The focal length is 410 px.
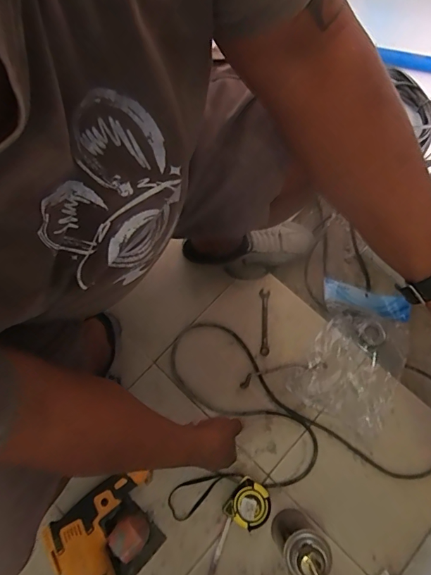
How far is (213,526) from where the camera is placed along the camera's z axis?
0.721 meters

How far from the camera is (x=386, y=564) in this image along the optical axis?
2.292 ft

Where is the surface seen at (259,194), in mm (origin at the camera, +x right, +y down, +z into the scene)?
(54, -115, 502)

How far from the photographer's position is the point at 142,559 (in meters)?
0.726

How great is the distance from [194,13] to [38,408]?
12.63 inches

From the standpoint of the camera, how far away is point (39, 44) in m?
0.205

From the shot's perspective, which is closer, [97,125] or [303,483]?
[97,125]

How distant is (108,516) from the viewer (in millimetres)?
697

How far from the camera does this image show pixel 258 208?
0.529m

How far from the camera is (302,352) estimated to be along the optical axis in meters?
0.802

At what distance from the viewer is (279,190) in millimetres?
497

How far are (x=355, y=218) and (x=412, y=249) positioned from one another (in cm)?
5.8

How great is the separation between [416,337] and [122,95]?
789mm

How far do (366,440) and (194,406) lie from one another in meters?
0.325

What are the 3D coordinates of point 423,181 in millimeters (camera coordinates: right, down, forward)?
(176, -90, 343)

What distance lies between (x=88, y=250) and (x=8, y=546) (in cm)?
29.8

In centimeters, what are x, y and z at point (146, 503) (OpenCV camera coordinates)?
(-12.5, 39.2, 73.8)

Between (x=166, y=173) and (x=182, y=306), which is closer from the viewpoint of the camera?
(x=166, y=173)

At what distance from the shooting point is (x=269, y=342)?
2.668 feet

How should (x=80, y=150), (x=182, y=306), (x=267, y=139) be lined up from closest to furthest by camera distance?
(x=80, y=150), (x=267, y=139), (x=182, y=306)

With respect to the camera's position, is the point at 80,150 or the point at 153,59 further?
the point at 80,150

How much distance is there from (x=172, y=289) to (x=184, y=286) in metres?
0.029

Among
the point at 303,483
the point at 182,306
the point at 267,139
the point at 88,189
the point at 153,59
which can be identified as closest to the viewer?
the point at 153,59
